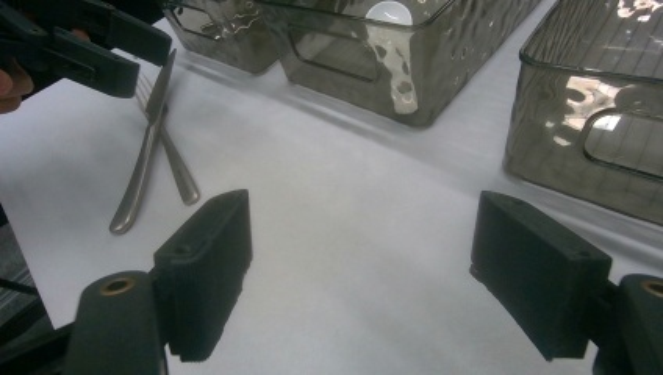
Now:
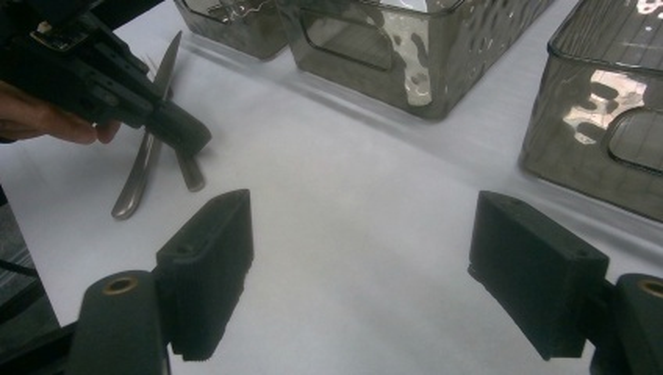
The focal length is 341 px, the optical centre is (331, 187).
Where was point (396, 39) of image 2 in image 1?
[380, 51]
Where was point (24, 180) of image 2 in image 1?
[24, 199]
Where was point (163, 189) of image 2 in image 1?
[159, 204]
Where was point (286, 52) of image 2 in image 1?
[277, 66]
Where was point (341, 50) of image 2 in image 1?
[329, 63]
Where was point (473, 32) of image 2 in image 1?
[453, 41]
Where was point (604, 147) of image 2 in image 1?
[580, 148]
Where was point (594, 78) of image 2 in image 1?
[568, 84]
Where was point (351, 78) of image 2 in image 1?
[339, 90]
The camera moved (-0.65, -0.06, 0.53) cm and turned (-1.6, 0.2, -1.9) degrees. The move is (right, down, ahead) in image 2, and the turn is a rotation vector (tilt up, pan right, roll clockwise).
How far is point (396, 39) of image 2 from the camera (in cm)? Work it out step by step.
Match in image 1: (380, 51)
Lens distortion: small
Without the rotation = (380, 51) rotated by (1.6, -0.2, 1.9) degrees = (384, 42)
Disparity in x = 384 - 396 = -12 px
Pixels from centre = 384 - 331 = 53 px
Depth = (focal length × move right - pixels from centre × move ahead) / disparity = (341 × (-0.65) - 53 × 0.53) / (-12) = (-221.65 - 28.09) / (-12) = -249.74 / (-12) = 20.8 cm
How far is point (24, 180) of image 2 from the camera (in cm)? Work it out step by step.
Match in image 1: (24, 199)
Lens distortion: small
Without the rotation = (24, 199) rotated by (1.6, -0.2, 1.9) degrees = (22, 179)
Disparity in x = 22 - 24 = -2 px, too small to triangulate
Depth by eye ≈ 29.6 cm
